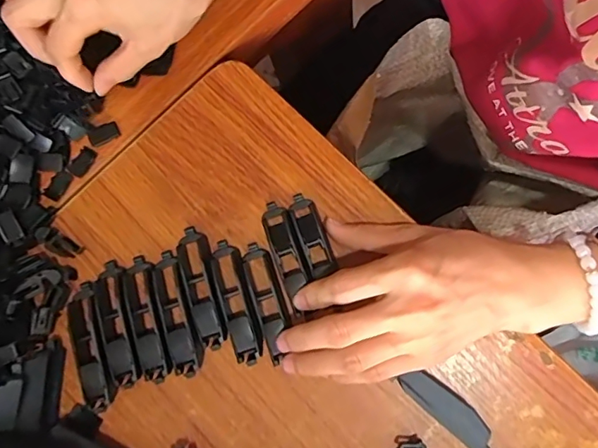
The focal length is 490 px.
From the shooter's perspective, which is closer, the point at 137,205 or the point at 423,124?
the point at 137,205

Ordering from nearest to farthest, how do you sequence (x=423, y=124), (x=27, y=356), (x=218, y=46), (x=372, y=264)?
(x=372, y=264) → (x=27, y=356) → (x=218, y=46) → (x=423, y=124)

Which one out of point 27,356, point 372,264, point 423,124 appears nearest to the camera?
point 372,264

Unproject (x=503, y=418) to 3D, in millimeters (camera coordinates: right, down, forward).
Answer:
(124, 117, 295)

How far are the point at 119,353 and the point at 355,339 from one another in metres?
0.148

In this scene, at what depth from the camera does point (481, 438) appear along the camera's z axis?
0.925 ft

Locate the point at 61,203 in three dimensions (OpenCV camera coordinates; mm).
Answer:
(-161, -15, 346)

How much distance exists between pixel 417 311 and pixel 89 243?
22.0cm

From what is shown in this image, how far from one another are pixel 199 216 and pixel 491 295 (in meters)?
0.190

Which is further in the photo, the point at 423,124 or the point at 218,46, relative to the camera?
the point at 423,124

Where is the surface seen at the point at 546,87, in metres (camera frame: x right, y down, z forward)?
(0.145, -0.080, 0.270)

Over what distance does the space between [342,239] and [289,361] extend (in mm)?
78

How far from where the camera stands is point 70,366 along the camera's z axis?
0.331 meters

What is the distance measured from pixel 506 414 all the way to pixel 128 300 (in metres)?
0.242

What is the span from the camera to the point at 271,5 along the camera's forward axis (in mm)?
351

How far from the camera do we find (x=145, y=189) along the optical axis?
1.111 feet

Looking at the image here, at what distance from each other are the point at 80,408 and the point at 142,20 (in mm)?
242

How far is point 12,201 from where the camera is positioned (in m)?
0.337

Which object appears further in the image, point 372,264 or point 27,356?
point 27,356

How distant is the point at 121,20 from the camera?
0.288m

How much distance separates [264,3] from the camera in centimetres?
35.1

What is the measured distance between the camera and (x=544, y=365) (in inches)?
11.63

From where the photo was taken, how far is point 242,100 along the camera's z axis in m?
0.340
